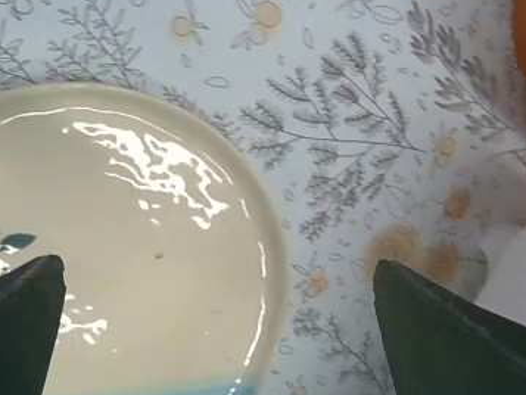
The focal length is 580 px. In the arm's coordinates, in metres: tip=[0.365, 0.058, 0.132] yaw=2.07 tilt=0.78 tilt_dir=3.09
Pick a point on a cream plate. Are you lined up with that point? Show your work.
Cream plate: pixel (108, 179)
Where the gripper would land if lowered vertically: (99, 189)
Offset right in the image ≈ 0.004 m
Offset up in the image ≈ 0.005 m
Image right, in the arm's axes = (cos(yaw), sin(yaw)) = (cos(2.07), sin(2.07)) = (-0.479, 0.878)
Image up, in the arm's axes = (-sin(yaw), cos(yaw)) = (-0.878, -0.479)
Move = offset right × image right + offset up × image up = 0.004 × (-0.479, 0.878) + 0.005 × (-0.878, -0.479) = (-0.006, 0.001) m
Goal = tip + move = (0.365, 0.058) + (-0.006, 0.001) = (0.359, 0.059) m
Distance to move = √((-0.006)² + 0.001²) = 0.006 m
Lined up (within 0.02 m)? 0.006 < 0.02, so yes
